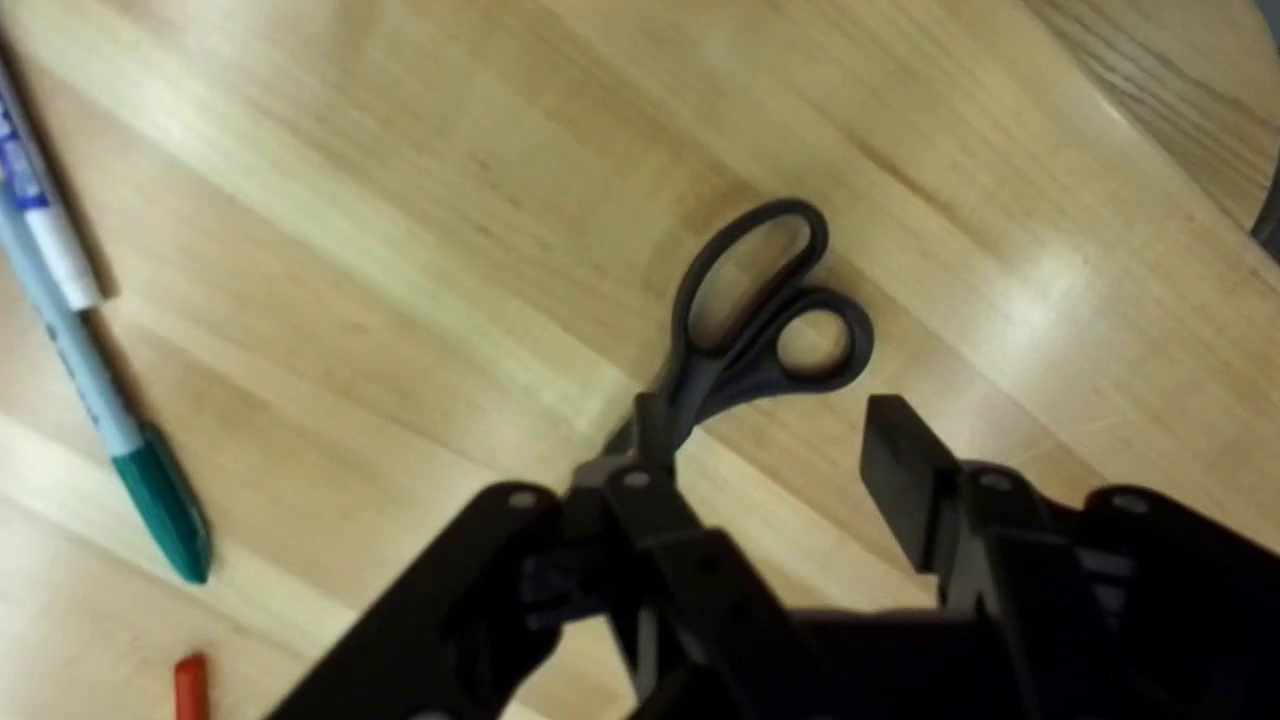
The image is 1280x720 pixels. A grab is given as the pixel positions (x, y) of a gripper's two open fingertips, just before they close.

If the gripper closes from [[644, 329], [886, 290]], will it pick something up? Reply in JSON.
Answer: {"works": true}

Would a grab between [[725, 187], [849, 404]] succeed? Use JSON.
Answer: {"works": true}

